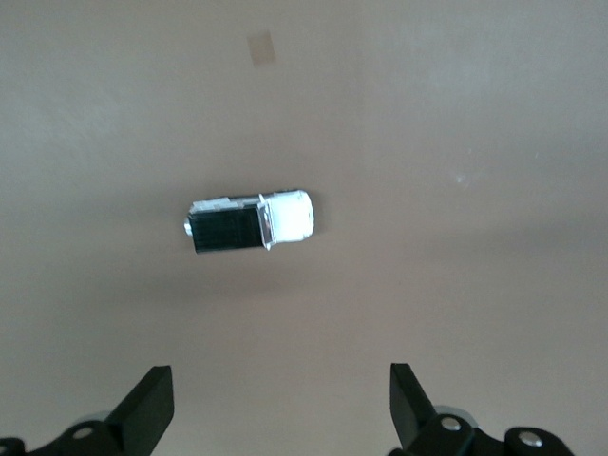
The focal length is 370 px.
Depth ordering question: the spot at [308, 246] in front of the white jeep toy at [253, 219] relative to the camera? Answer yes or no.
No
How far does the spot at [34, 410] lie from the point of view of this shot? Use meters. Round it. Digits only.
0.50
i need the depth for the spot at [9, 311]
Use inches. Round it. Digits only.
18
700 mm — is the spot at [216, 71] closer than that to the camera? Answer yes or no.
Yes
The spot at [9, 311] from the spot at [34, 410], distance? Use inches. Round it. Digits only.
6
